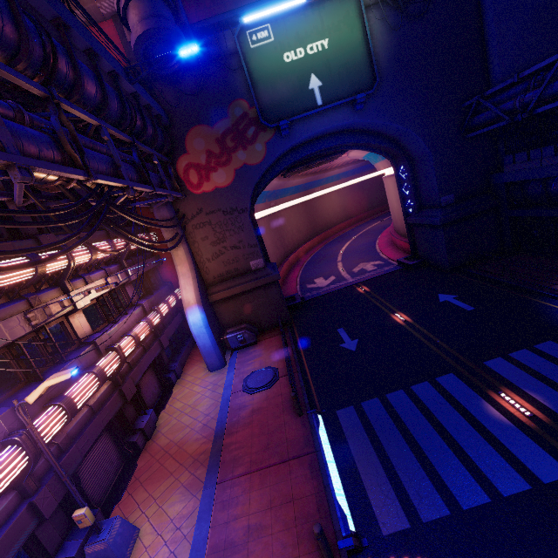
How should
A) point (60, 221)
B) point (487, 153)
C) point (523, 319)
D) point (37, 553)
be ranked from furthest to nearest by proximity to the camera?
1. point (487, 153)
2. point (523, 319)
3. point (37, 553)
4. point (60, 221)

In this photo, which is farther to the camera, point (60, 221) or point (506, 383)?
point (506, 383)

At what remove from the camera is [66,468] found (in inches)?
353

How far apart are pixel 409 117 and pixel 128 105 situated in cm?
1673

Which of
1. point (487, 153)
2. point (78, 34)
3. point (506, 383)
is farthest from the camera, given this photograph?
point (487, 153)

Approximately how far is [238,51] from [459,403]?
20787mm

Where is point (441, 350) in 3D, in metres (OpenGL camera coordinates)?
(7.49, -3.31, -12.85)

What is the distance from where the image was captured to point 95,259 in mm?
13172

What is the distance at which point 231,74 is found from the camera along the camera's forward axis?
17.2 metres

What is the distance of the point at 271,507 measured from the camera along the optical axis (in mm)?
8422

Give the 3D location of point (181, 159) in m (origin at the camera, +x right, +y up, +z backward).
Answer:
(-6.32, 7.79, -18.14)

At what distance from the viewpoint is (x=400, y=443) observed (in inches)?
364

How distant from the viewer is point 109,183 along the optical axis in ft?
30.5

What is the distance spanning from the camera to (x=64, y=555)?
323 inches

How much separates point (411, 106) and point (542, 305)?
14070 mm

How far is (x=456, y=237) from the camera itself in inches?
793

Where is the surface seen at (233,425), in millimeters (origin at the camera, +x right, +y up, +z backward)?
(-2030, -6478, -12375)

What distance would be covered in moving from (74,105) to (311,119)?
1366 cm

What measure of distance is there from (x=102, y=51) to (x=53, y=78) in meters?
3.67

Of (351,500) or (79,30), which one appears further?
(79,30)

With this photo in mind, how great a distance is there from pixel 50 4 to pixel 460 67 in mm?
21609

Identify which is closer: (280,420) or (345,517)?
(345,517)

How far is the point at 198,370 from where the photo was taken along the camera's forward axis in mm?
18250
